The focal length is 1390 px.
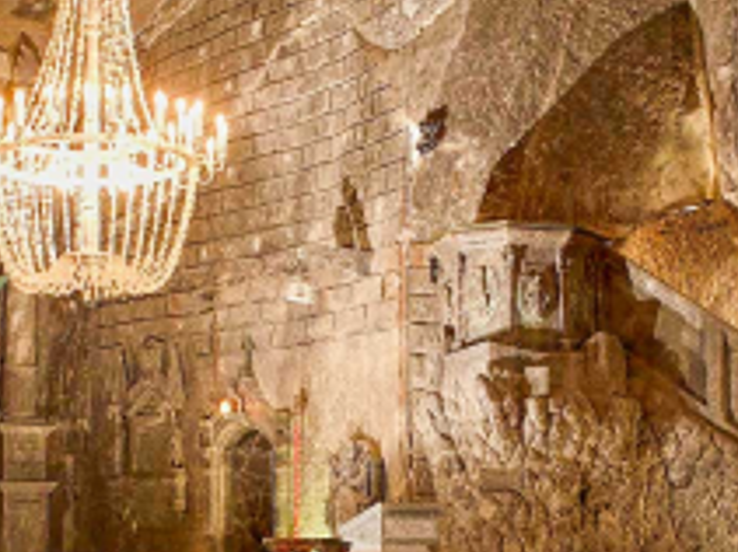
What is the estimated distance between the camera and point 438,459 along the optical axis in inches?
470

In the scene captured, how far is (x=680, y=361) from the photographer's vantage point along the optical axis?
462 inches

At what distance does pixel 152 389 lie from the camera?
14.9 meters

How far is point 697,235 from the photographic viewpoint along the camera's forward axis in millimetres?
13444

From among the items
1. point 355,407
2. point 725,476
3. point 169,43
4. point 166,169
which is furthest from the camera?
point 169,43

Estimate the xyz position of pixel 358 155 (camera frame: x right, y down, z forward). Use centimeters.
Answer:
(-11, -113, 1337)

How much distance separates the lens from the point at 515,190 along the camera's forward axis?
12.2 m

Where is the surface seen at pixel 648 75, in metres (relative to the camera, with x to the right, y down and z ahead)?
(2.53, -1.81, 13.06)

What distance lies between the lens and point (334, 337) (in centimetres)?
1329

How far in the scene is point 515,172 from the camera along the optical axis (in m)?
12.2

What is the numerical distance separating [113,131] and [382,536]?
273 cm

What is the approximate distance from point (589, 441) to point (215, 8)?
678 cm

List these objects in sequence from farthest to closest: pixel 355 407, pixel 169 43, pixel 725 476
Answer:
pixel 169 43 → pixel 355 407 → pixel 725 476

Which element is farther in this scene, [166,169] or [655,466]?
[655,466]

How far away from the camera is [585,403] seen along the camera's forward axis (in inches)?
451

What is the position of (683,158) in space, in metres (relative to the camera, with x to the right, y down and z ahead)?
(2.91, -1.07, 13.30)

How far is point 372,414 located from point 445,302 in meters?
1.28

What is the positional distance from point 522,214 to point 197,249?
13.9ft

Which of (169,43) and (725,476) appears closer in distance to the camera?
(725,476)

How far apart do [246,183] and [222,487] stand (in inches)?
125

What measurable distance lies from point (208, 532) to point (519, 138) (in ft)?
16.9

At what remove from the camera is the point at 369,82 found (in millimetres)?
13363

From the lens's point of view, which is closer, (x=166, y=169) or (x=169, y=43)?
(x=166, y=169)
